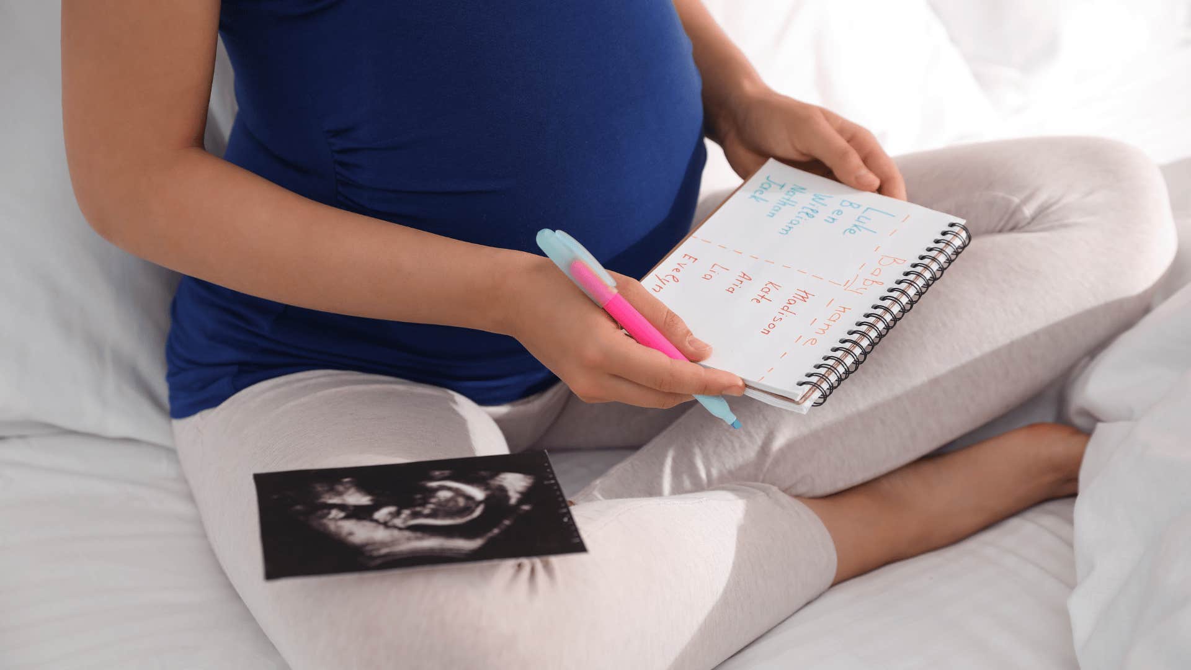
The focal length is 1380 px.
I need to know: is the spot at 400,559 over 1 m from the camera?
no
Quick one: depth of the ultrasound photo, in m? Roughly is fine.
About 0.60 m.
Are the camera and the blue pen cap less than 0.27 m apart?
no
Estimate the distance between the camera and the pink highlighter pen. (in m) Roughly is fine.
About 0.62 m from the camera.
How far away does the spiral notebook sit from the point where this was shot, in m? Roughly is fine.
About 0.68 m.
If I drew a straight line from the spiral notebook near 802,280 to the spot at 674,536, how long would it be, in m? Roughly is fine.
Roughly 0.14 m in a straight line.
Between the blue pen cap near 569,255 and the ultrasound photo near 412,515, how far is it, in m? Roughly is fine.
It comes to 0.14 m.
